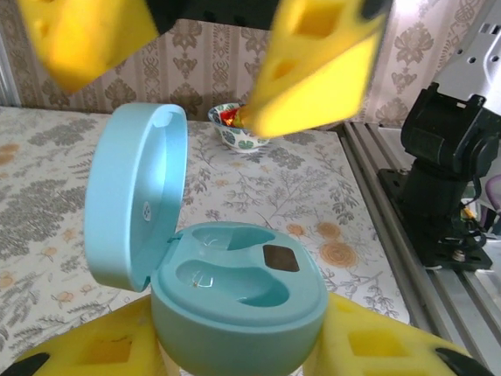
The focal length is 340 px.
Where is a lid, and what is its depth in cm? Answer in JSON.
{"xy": [123, 191], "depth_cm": 5.5}
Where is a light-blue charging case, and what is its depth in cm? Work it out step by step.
Pixel: (234, 305)
Endpoints: (97, 146), (294, 370)
Size in the image = sqrt((294 - 97)**2 + (370 - 146)**2) = 298 px
Actual size ~ 5.6 cm
Depth = focal length * actual size / size in the image = 340 * 5.6 / 298 = 6.4 cm
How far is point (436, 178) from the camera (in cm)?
38.4
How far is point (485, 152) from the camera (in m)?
0.338
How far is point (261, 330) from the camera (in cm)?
5.9
